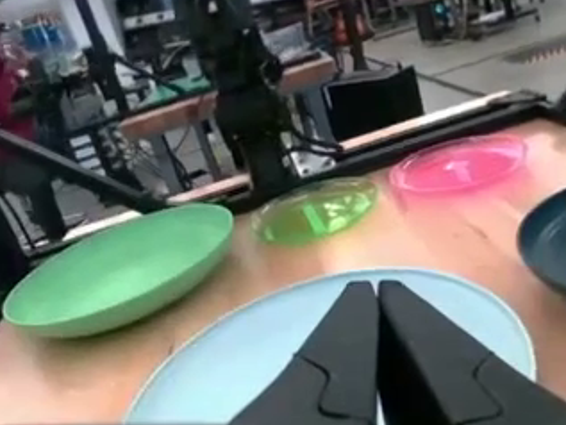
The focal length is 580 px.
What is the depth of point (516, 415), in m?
0.061
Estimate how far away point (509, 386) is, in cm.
6.7
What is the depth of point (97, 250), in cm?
69.3
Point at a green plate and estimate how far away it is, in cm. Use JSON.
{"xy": [141, 263], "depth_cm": 67.0}
